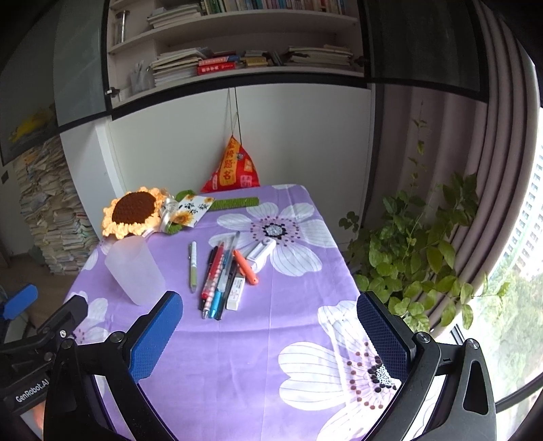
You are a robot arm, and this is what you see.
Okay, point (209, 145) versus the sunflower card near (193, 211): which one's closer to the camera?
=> the sunflower card near (193, 211)
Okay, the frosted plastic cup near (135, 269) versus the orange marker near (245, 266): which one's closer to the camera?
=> the frosted plastic cup
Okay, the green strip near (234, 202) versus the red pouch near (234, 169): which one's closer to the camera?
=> the green strip
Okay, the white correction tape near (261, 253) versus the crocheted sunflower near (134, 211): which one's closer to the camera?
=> the white correction tape
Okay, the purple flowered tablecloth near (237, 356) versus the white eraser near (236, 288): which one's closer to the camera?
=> the purple flowered tablecloth
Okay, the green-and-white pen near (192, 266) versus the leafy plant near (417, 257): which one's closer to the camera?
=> the green-and-white pen
